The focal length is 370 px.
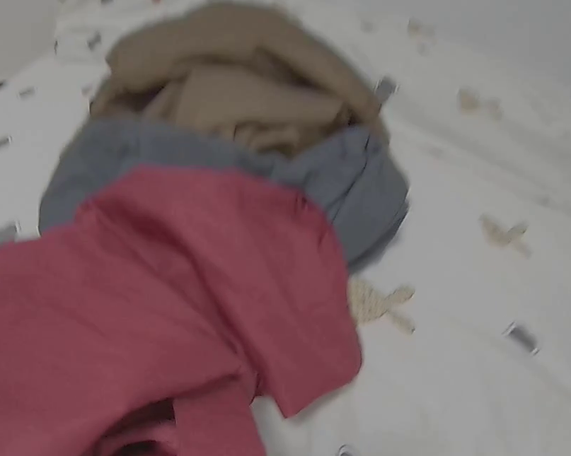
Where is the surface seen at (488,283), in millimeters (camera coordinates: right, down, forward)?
(248, 57, 417)

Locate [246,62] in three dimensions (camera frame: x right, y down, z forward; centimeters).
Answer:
(-3.8, -17.4, 38.2)

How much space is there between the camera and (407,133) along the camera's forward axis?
0.631 metres

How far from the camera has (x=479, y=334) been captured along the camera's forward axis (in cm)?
36.1

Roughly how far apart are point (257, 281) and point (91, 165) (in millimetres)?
231

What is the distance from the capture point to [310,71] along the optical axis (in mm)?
405

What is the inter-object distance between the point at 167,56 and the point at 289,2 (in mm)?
550

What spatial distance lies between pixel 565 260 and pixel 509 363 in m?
0.248

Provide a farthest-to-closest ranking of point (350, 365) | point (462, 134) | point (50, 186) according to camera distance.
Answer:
point (462, 134), point (50, 186), point (350, 365)

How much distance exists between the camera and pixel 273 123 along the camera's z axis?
0.334 metres

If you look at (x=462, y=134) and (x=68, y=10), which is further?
(x=68, y=10)

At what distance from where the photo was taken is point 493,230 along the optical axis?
491 millimetres

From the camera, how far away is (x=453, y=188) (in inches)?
21.49

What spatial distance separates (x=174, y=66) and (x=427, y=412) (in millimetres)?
421

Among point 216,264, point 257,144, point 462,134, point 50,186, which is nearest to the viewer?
point 216,264

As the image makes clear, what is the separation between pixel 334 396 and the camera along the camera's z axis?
0.292 m

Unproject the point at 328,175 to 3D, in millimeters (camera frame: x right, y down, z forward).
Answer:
(40, -49, 349)

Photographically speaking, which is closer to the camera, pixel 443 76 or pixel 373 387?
pixel 373 387

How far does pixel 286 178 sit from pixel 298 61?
16.6cm

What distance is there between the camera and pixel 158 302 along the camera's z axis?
0.693 feet

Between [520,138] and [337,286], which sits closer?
[337,286]

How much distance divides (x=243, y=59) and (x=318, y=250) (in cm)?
21.9

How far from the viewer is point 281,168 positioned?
1.044 feet
